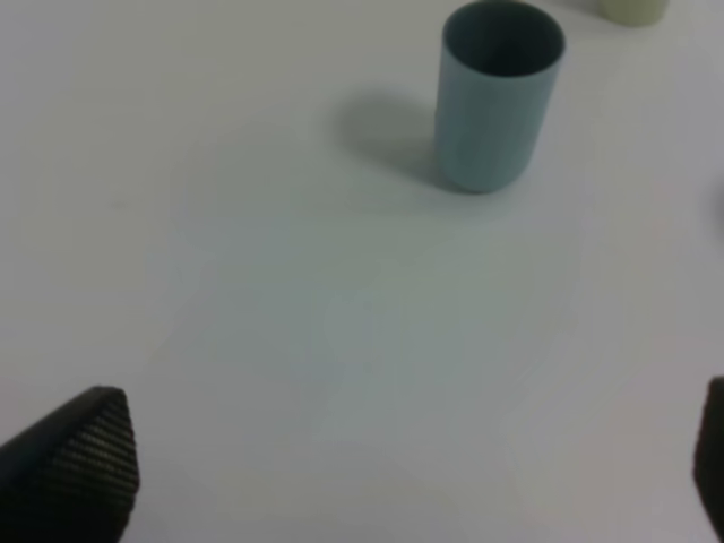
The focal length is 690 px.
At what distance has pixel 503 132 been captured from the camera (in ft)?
1.260

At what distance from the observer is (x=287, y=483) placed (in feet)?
1.014

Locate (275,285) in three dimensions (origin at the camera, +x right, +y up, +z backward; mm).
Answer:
(-47, -10, -380)

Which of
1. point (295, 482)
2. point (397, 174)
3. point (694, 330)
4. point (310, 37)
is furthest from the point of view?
point (310, 37)

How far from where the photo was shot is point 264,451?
1.045ft

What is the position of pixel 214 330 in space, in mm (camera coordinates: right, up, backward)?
(-77, -33, -361)

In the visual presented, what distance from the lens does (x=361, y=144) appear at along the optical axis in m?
0.454

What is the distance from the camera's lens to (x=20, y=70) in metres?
0.503

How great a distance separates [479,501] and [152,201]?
0.843 feet

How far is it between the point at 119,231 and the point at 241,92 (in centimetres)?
14.3

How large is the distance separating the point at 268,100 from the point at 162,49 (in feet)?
0.333

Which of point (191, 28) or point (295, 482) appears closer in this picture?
point (295, 482)

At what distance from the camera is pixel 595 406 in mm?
333

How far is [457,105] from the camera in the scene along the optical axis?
382 mm

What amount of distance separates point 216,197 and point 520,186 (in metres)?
0.189

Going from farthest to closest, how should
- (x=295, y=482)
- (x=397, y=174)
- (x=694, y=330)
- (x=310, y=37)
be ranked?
(x=310, y=37), (x=397, y=174), (x=694, y=330), (x=295, y=482)

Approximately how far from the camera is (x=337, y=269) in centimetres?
38.8

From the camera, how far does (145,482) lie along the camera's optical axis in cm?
30.9

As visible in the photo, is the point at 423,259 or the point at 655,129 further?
the point at 655,129

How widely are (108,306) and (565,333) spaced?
0.243m

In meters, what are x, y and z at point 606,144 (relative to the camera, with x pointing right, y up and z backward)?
(0.161, 0.081, -0.453)

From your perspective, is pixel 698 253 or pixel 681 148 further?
pixel 681 148

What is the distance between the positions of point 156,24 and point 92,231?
21.1 cm
